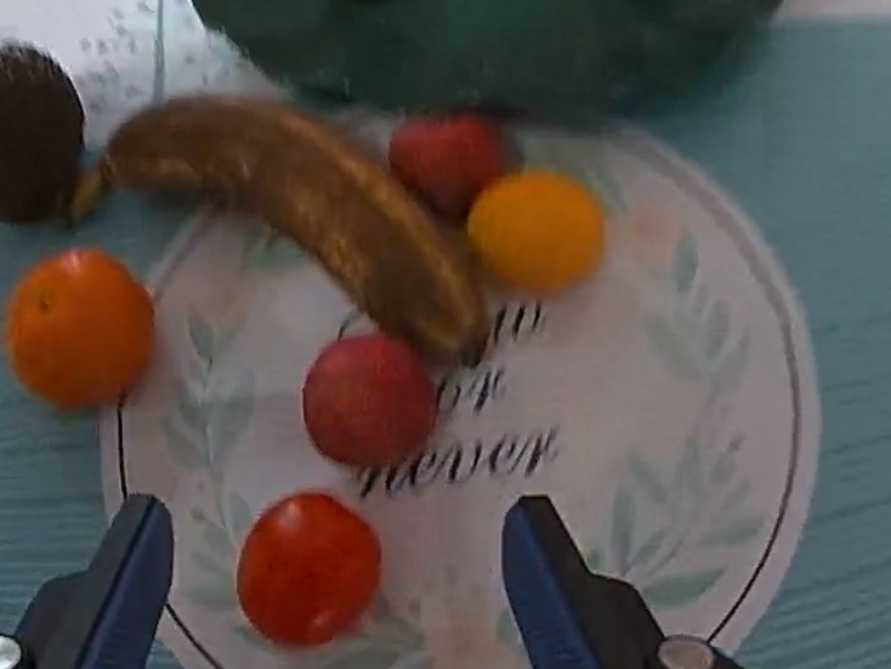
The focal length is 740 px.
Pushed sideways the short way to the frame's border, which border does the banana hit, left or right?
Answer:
Left
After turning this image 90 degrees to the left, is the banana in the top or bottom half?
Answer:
Bottom
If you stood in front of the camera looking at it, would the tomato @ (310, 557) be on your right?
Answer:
Yes
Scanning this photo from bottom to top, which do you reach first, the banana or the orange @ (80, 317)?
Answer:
The orange
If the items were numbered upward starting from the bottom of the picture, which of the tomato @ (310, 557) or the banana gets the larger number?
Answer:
The banana
